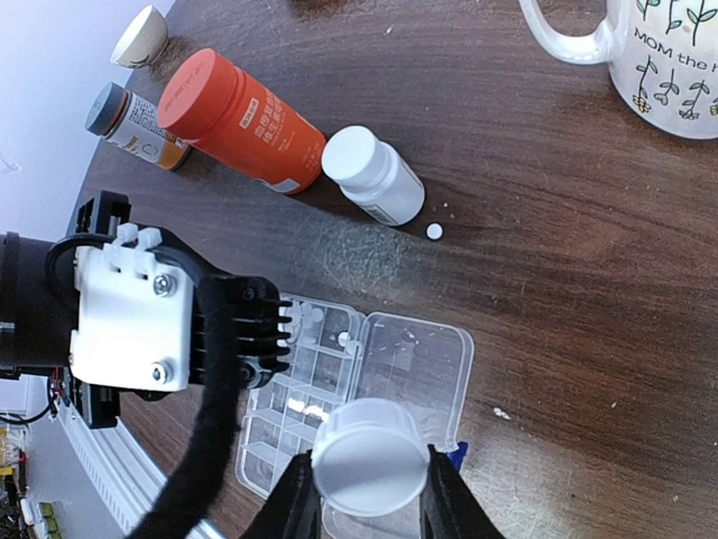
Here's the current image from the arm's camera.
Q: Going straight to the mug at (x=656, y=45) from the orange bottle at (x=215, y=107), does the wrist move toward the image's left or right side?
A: Right.
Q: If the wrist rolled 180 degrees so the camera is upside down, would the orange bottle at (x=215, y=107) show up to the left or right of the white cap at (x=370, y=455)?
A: Right.
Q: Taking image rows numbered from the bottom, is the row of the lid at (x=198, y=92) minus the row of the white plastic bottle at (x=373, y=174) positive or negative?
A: Positive.
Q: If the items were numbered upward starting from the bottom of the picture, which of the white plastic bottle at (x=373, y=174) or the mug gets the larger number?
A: The mug.
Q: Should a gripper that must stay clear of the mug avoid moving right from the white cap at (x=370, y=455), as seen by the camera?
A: Yes.
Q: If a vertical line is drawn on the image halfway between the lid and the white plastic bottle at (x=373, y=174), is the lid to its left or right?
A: Left.
